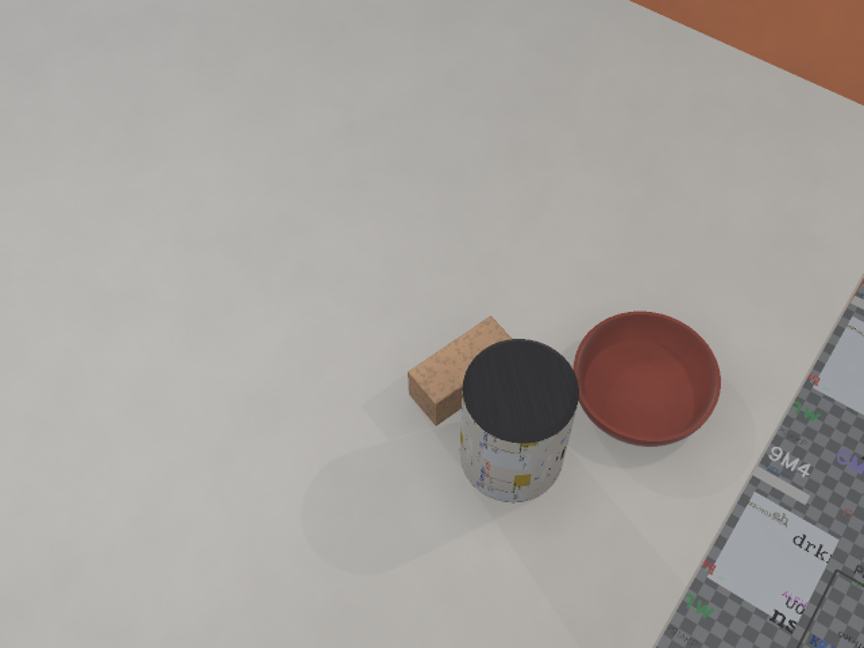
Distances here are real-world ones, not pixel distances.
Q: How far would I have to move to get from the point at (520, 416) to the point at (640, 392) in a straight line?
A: Approximately 16.2cm
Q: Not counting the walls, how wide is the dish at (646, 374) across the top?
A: Approximately 10.0cm
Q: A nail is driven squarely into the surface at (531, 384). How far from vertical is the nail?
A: Approximately 0 degrees
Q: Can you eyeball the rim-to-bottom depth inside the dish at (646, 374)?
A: Approximately 2.4cm
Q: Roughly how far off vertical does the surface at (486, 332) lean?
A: Approximately 90 degrees
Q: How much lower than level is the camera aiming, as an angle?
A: Approximately 60 degrees
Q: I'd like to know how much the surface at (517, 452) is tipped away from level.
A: Approximately 90 degrees
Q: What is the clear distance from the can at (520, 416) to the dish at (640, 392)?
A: Approximately 2.1cm
